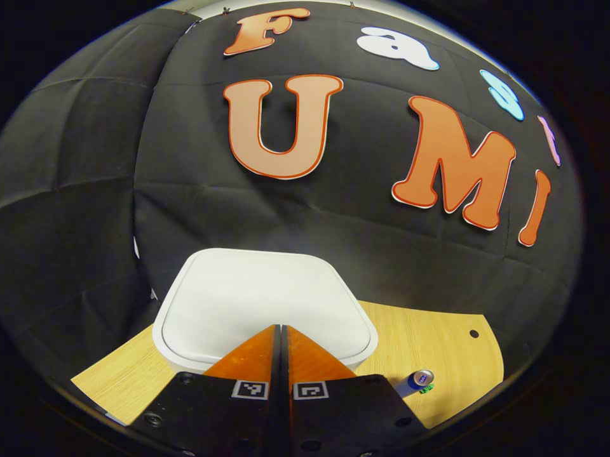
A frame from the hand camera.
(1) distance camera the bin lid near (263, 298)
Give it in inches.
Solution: Roughly 8.1 inches
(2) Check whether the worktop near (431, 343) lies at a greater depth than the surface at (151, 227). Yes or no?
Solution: No
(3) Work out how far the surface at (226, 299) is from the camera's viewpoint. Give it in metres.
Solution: Roughly 0.189 metres
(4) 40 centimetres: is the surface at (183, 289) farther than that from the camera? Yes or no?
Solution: No
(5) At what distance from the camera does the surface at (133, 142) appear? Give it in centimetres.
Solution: Roughly 44.4 centimetres
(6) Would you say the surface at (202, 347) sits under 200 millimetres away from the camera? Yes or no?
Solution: Yes
